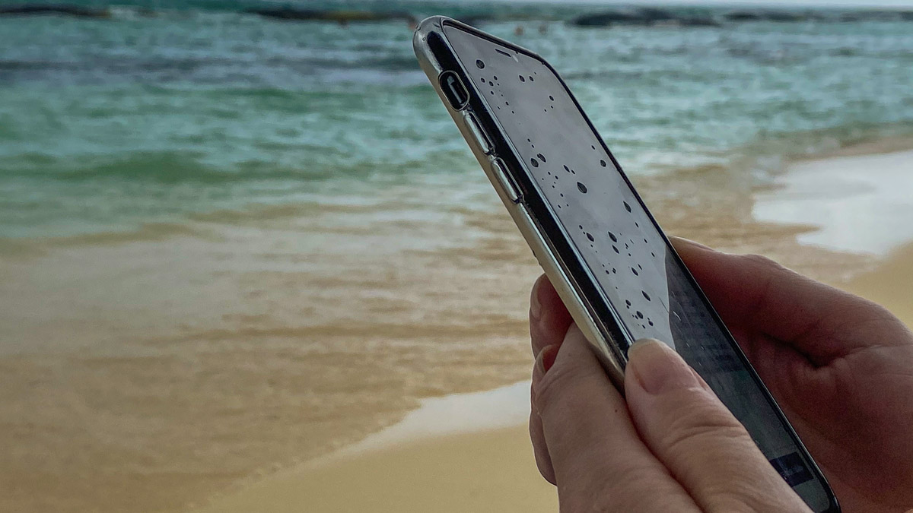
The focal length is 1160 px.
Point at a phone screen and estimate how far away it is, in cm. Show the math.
Location: (622, 240)
Edge pixels: (458, 28), (823, 510)
Size in pixels = sqrt((823 - 458)**2 + (510 - 28)**2) = 605 px
Actual size ~ 12.5 cm
Distance from the camera = focal length * actual size / size in pixels = 1160 * 12.5 / 605 = 24.0 cm
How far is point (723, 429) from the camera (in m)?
0.194
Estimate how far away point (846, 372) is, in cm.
26.7
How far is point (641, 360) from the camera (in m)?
0.205
